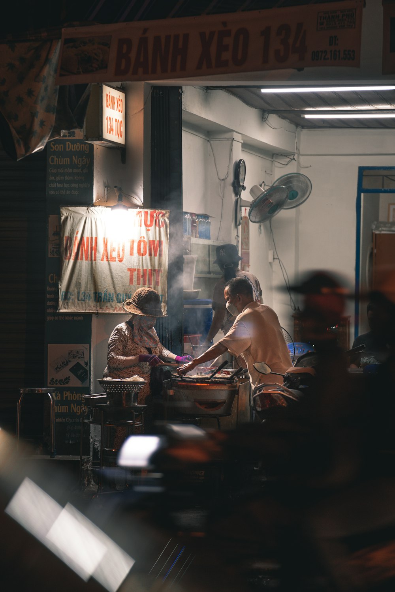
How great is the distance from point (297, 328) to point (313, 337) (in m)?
8.96

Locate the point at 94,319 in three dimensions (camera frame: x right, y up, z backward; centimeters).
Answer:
(-108, -25, -736)

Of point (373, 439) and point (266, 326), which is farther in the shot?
point (266, 326)

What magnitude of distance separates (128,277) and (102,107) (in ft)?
5.68

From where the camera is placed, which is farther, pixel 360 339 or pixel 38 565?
pixel 360 339

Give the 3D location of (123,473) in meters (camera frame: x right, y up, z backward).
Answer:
(-0.68, -1.62, -6.38)

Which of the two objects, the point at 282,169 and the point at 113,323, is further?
the point at 282,169

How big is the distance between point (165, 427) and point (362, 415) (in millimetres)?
1015

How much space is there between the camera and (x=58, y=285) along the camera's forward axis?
7.30 metres

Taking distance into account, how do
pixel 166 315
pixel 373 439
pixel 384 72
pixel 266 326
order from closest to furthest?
pixel 373 439 < pixel 384 72 < pixel 266 326 < pixel 166 315

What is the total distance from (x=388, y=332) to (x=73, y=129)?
3.27 m

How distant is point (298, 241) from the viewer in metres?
14.0

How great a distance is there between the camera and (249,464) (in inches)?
203

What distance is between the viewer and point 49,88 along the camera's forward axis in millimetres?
5641

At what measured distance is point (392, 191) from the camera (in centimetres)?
1340

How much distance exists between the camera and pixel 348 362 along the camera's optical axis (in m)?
3.88

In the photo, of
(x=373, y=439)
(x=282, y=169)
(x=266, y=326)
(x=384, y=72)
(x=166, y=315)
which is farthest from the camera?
(x=282, y=169)

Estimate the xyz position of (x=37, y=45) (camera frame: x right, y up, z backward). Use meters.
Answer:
(-1.28, 1.99, -5.57)

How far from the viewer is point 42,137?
5723 mm

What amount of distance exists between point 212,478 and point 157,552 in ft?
4.06

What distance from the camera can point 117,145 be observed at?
287 inches

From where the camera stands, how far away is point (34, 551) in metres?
5.15

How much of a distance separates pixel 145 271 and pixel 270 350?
187cm
